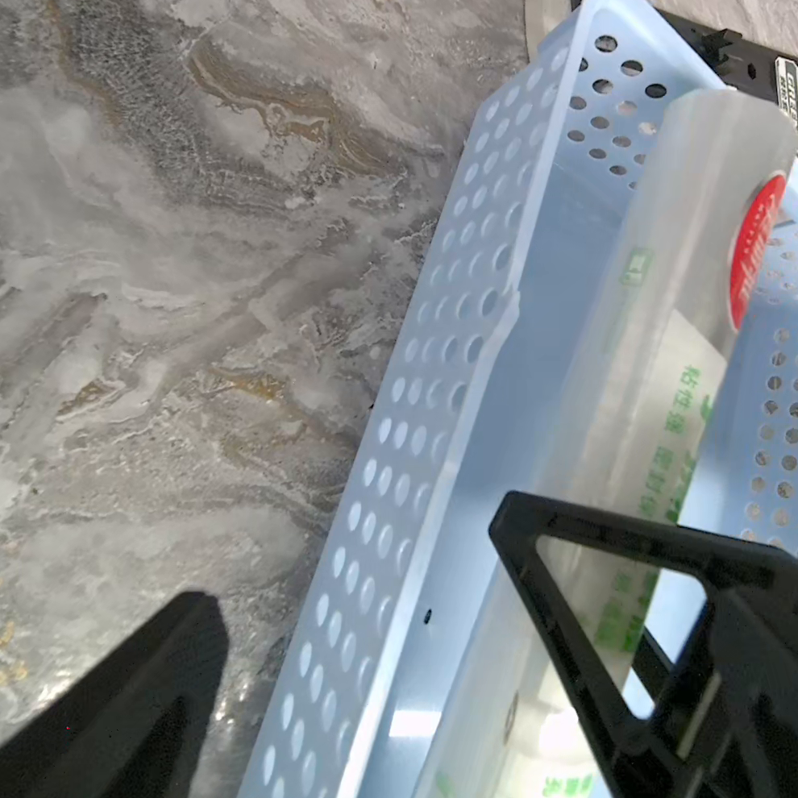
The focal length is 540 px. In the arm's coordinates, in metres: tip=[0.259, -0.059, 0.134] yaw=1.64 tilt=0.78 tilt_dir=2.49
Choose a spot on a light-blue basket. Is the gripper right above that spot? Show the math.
Light-blue basket: at (330, 748)
Spot straight below the gripper: (290, 498)
Offset right in the image: about -0.004 m
Offset up in the image: about -0.049 m
Image right, in the arm's axes = (cos(yaw), sin(yaw)) = (cos(1.64), sin(1.64)) = (-0.069, 0.998)
Image up, in the arm's axes = (-sin(yaw), cos(yaw)) = (-0.998, -0.069)
Move = offset right * image right + offset up * image up = -0.004 * (-0.069, 0.998) + (-0.049) * (-0.998, -0.069) = (0.049, -0.001) m
Goal = tip + move = (0.259, -0.059) + (0.049, -0.001) = (0.308, -0.060) m
Distance to move = sqrt(0.049^2 + (-0.001)^2) = 0.049 m
Lined up (within 0.02 m)? 0.049 >= 0.02, so no
